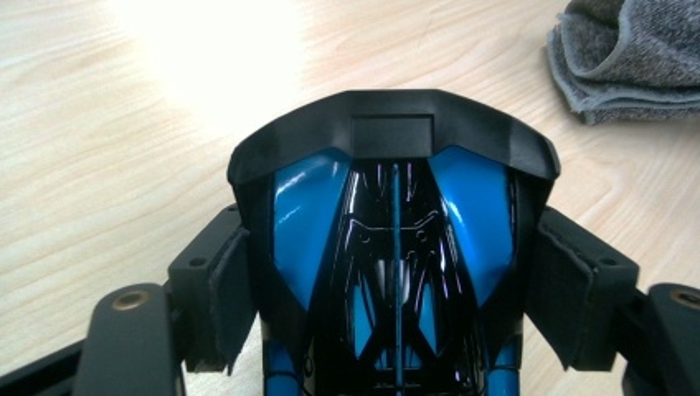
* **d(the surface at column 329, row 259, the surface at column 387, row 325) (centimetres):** 1.8
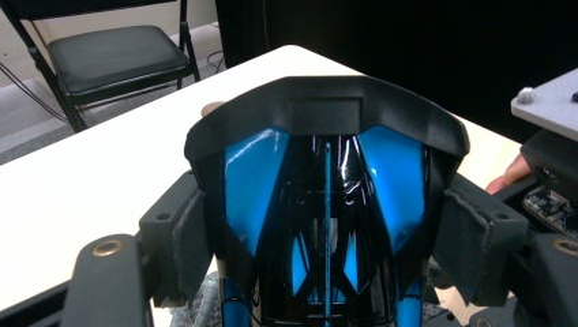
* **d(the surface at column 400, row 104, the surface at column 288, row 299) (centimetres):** 5.4
